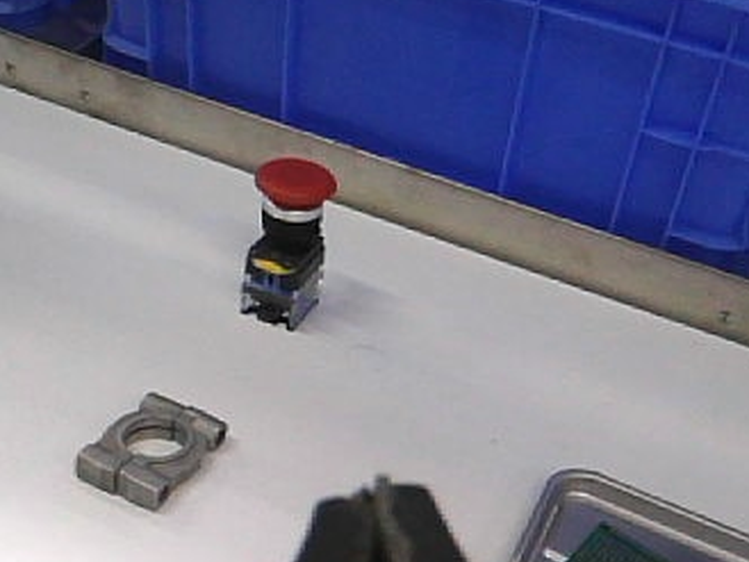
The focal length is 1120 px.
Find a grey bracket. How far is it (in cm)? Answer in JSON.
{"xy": [187, 433], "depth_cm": 46.0}
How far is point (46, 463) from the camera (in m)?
0.45
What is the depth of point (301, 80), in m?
0.64
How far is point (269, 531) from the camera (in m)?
0.44
